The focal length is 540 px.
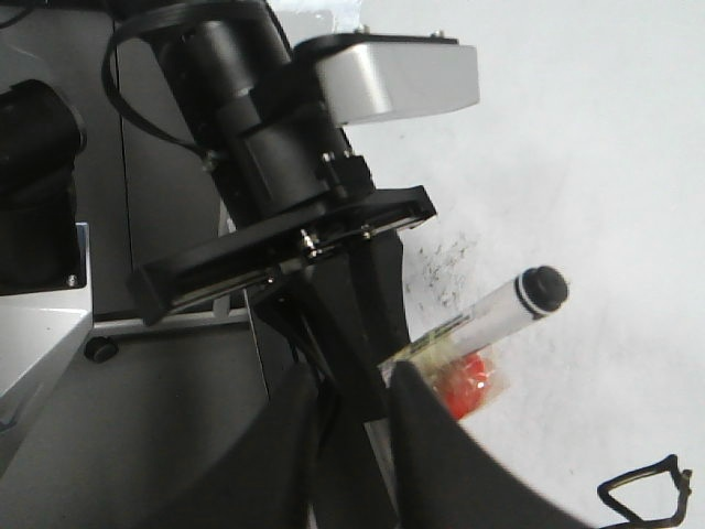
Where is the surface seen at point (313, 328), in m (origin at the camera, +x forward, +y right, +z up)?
(0.233, -0.019, -0.033)

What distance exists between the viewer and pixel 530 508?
0.076 metres

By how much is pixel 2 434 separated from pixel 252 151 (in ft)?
1.246

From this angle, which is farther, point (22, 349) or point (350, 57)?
point (22, 349)

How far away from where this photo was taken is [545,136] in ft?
1.137

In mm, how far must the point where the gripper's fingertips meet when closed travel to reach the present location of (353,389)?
119

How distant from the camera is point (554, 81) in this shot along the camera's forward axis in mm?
360

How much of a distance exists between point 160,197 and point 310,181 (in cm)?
86.2

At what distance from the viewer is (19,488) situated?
1.101m

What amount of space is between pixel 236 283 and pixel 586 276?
0.186m

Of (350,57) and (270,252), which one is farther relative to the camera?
(270,252)

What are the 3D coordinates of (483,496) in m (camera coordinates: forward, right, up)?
(0.074, 0.017, -0.033)

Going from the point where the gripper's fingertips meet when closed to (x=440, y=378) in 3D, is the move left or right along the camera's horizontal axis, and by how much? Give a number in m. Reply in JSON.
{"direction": "right", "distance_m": 0.030}

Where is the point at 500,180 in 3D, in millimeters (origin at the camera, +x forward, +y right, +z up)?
(353, 94, 48)

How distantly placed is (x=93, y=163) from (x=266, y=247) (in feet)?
2.684

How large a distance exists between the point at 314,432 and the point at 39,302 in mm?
409

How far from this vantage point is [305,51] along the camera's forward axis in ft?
0.647

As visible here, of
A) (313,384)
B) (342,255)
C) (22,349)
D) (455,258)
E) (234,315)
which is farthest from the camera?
(234,315)

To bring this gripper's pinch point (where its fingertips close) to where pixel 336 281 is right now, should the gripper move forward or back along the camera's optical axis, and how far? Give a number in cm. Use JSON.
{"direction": "forward", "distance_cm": 10.7}

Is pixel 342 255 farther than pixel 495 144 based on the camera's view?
No

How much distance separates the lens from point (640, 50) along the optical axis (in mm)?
330

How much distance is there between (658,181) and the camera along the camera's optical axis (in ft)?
0.955

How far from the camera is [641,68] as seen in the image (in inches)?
12.78

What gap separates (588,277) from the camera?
0.291 meters

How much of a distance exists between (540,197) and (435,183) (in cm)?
8.0

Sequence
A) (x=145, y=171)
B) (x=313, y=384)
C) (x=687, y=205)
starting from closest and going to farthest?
(x=313, y=384) → (x=687, y=205) → (x=145, y=171)

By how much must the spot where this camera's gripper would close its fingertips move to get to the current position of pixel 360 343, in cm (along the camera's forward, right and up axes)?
(10.7, 0.1, -0.6)
